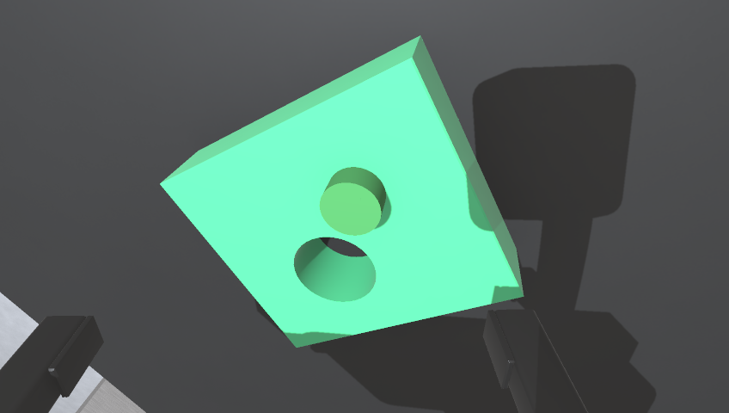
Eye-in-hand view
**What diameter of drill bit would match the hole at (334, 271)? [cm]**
2.9

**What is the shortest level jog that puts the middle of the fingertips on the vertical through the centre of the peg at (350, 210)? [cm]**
2.4

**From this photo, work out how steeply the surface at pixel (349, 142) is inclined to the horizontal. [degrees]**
0

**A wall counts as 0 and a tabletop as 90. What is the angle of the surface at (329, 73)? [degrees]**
90

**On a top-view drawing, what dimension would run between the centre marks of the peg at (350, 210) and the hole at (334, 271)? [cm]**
3.3

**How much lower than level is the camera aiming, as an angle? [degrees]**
55

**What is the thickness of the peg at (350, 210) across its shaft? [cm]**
1.7

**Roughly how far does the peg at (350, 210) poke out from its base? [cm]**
0.9

